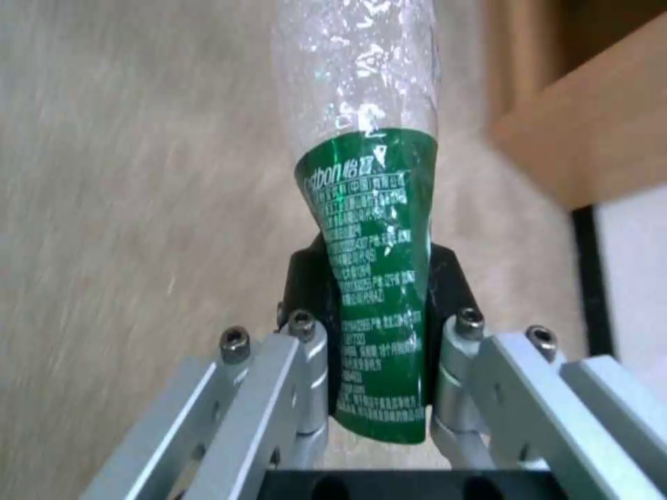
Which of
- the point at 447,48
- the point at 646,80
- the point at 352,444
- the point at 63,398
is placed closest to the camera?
the point at 63,398

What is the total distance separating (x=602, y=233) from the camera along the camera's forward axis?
2.252 ft

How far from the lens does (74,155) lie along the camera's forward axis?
254 millimetres

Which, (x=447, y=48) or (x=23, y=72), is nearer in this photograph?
(x=23, y=72)

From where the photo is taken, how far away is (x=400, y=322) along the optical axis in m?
0.096

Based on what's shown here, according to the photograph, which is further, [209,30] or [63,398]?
[209,30]

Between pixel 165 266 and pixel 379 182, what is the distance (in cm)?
23.5

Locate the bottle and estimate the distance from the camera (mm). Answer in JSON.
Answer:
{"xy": [372, 230], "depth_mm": 96}

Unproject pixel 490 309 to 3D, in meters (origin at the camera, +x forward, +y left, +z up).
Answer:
(0.532, -0.246, -0.069)

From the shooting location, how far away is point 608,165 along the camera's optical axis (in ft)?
2.036

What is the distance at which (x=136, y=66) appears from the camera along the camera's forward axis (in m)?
0.291

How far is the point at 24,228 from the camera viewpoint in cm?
23.0

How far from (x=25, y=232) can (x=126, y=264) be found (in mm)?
61

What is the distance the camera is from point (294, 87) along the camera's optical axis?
0.106m

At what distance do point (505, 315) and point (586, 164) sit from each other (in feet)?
0.919

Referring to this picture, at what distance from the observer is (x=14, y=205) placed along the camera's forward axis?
22.9cm

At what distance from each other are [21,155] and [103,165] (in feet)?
0.154

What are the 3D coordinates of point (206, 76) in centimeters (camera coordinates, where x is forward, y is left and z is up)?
(32.7, 12.4, 12.6)
